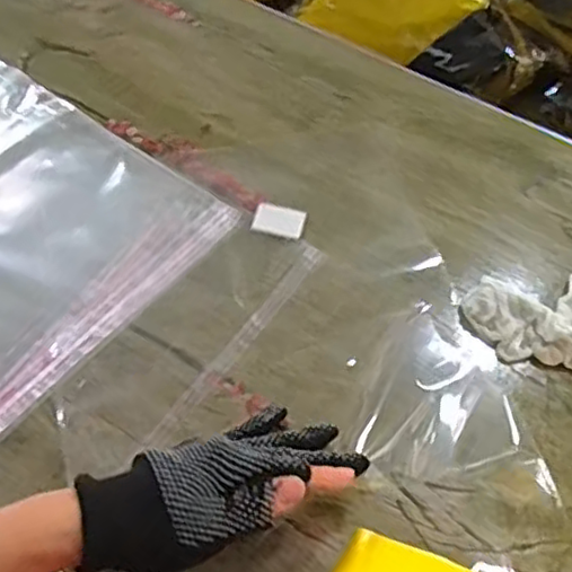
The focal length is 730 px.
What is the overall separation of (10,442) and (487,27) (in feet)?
2.19

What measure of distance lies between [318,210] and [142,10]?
0.32 meters

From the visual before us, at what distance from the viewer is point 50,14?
73.9 centimetres

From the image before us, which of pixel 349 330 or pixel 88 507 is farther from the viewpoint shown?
pixel 349 330

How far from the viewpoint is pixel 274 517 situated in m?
0.39

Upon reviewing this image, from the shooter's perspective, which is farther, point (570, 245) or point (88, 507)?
point (570, 245)

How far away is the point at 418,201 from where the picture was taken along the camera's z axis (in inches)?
24.28

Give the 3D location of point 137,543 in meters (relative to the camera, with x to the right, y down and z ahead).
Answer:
(-0.077, 0.132, 0.379)

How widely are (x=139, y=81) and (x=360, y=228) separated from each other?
0.26m

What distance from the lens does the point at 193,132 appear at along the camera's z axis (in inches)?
25.71

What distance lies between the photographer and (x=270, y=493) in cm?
38.9

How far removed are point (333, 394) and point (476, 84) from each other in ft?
1.65

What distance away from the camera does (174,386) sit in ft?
1.66

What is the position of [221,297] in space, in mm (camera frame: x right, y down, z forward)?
(-48, 8, 549)

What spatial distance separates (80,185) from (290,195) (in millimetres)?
173

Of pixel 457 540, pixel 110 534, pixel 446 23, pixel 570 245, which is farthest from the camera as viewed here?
pixel 446 23

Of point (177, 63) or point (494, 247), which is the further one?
point (177, 63)

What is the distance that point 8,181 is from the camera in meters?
0.60

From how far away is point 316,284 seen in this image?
1.831 feet

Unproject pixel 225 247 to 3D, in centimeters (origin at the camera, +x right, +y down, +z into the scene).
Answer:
(-4.7, -3.0, 57.1)

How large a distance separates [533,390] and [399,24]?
0.52 metres

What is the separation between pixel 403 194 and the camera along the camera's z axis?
2.042ft

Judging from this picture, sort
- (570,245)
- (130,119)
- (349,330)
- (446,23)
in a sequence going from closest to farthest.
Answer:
(349,330) → (570,245) → (130,119) → (446,23)
